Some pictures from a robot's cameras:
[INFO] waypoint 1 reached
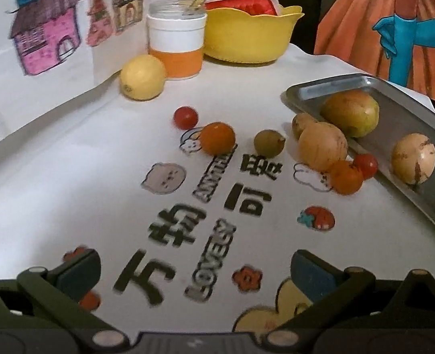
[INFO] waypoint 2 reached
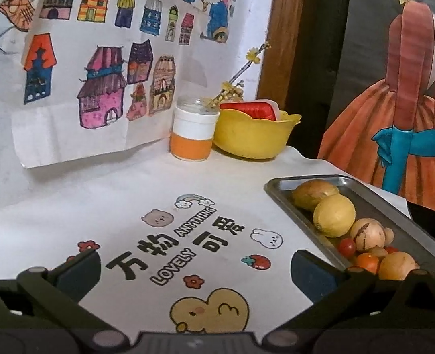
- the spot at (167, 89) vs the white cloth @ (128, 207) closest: white cloth @ (128, 207)
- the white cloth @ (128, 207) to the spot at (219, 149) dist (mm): 328
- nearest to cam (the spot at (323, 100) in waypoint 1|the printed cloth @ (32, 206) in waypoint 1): printed cloth @ (32, 206) in waypoint 1
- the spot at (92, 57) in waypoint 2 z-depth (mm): 326
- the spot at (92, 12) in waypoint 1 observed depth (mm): 252
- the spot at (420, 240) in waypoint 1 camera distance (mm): 202
